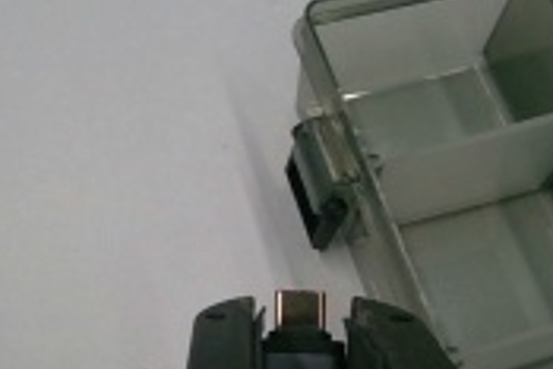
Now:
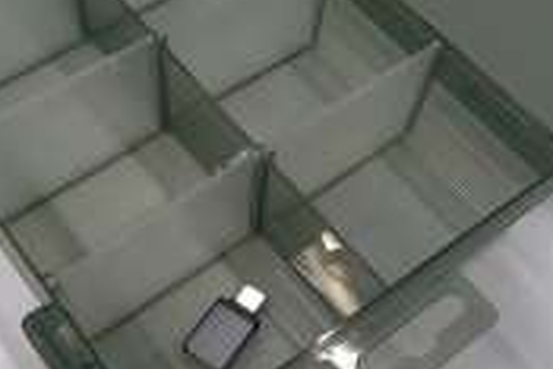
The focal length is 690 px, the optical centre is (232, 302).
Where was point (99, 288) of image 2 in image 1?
out of view
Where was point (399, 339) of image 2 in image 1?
out of view
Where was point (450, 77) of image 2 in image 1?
out of view
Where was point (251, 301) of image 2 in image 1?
out of view
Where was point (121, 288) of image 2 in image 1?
out of view
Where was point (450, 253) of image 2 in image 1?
out of view
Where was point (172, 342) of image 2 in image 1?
out of view
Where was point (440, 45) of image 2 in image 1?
out of view
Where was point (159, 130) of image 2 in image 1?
out of view
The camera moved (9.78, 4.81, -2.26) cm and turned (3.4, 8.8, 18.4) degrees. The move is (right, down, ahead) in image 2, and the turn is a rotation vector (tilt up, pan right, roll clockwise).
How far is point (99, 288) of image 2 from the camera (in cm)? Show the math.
In image 1: out of view, so can't triangulate
Depth ≈ 17.5 cm
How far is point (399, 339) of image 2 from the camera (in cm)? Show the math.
In image 1: out of view, so can't triangulate
Depth ≈ 16.3 cm
